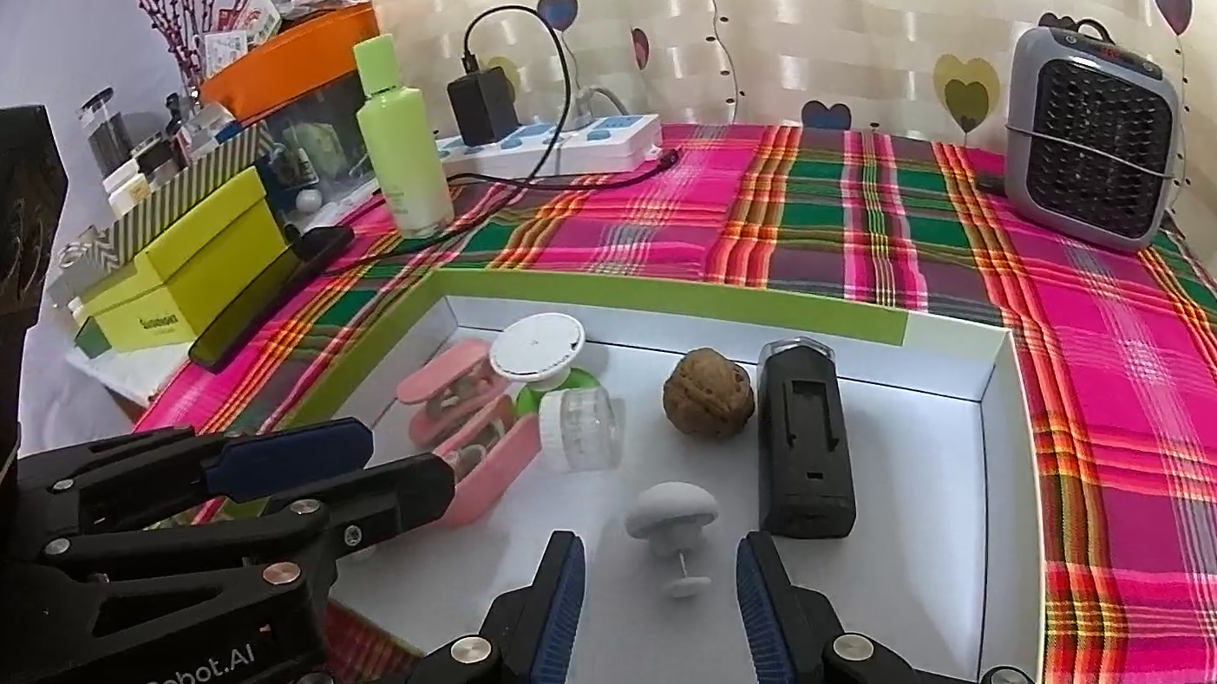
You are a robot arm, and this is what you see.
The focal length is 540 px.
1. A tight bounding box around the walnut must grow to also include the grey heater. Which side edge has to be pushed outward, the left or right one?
right
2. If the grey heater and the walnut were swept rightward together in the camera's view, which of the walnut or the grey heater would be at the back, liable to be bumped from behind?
the walnut
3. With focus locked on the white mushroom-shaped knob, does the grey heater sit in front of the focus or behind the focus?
behind the focus
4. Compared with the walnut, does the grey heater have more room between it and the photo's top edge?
no
